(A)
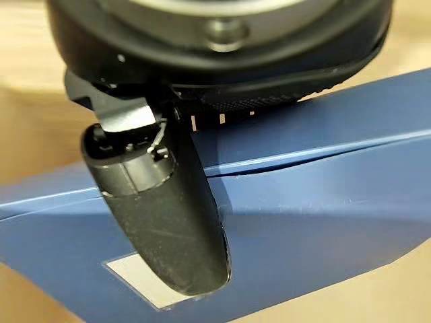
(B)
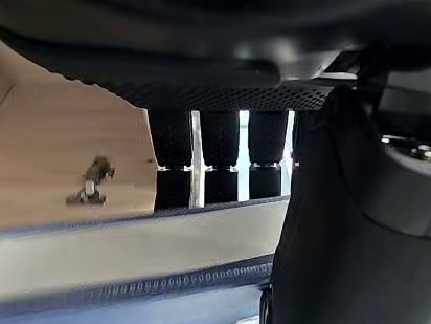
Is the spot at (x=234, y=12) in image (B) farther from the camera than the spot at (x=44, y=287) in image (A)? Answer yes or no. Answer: no
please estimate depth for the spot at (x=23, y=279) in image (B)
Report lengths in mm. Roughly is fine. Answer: 115 millimeters
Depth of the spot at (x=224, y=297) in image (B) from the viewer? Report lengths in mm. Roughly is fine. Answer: 101 millimeters
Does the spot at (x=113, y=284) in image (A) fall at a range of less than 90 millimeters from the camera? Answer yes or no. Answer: no
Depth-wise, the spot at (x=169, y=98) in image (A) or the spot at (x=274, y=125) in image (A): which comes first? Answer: the spot at (x=169, y=98) in image (A)
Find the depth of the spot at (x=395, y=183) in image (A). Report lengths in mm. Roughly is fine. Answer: 108 millimeters
